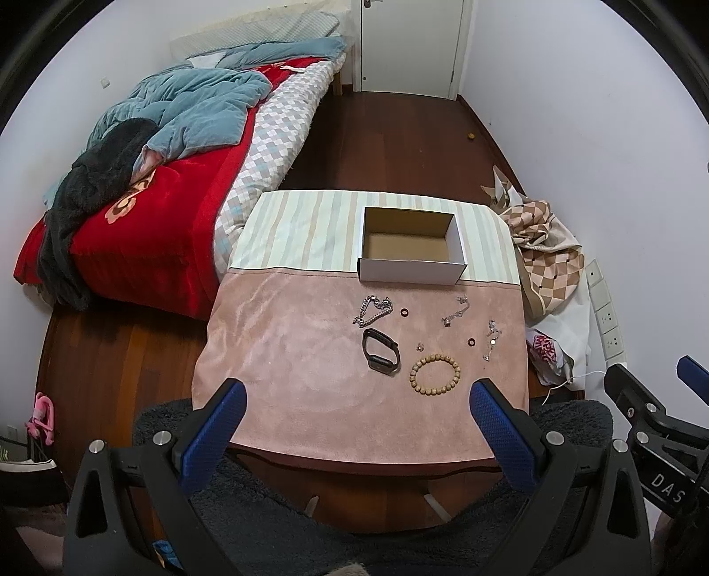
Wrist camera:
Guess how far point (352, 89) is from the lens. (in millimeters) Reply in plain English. The distance from the camera to point (352, 89) is 1842 millimeters.
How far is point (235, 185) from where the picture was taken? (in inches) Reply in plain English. From where the picture was taken, point (235, 185) is about 22.2 inches away.
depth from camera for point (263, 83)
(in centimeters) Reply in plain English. The camera is separated from point (263, 83) by 75.1 centimeters.
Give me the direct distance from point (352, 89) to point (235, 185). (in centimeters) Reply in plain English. As the crow flies, point (352, 89) to point (235, 185) is 203.9 centimeters.
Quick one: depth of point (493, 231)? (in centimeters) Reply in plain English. The camera sees point (493, 231) at a depth of 53.1 centimeters.
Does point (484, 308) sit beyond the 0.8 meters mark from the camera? No
